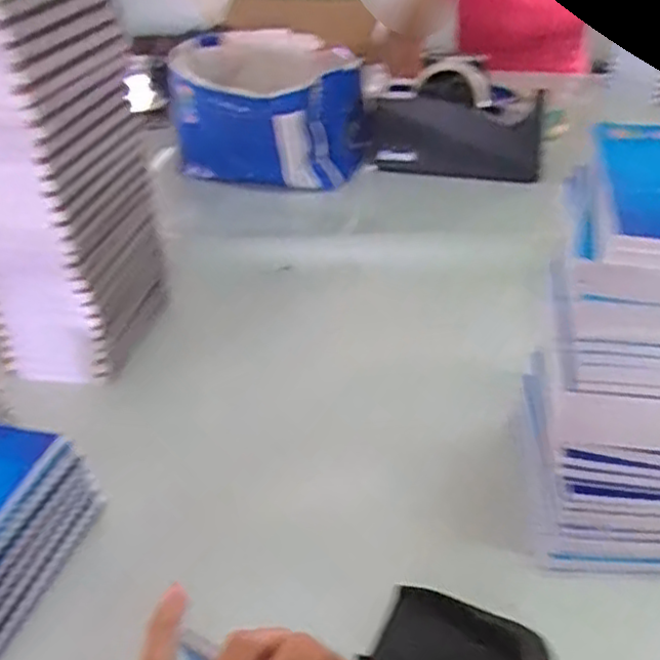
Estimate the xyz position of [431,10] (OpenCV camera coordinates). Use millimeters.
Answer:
(162, -506, 1111)

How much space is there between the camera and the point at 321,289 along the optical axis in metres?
0.637

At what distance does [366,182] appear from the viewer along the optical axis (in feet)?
2.542

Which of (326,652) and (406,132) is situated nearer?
(326,652)

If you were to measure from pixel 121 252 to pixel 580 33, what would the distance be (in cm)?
90.5

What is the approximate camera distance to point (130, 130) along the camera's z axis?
51.8cm

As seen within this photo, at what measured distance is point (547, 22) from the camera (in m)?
1.115

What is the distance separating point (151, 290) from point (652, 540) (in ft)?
1.378

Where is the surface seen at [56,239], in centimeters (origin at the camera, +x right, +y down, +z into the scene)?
(-18.3, -6.1, 46.9)

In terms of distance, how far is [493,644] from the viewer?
0.344 metres

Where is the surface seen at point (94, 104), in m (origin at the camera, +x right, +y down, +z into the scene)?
(-0.159, -0.153, 0.475)

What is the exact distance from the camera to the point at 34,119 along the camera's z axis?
42.1 centimetres

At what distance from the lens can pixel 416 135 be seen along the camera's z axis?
0.795 m

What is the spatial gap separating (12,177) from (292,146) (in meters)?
0.345

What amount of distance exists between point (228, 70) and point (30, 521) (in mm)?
637

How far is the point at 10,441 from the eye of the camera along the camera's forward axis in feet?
1.386

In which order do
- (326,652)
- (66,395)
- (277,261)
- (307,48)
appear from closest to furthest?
(326,652) → (66,395) → (277,261) → (307,48)

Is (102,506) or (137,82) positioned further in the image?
(137,82)

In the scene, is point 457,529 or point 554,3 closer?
point 457,529

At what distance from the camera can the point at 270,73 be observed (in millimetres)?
884

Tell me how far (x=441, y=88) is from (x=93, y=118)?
416 mm

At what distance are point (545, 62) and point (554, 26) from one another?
0.180 ft

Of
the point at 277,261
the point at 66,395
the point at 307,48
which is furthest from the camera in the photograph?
the point at 307,48
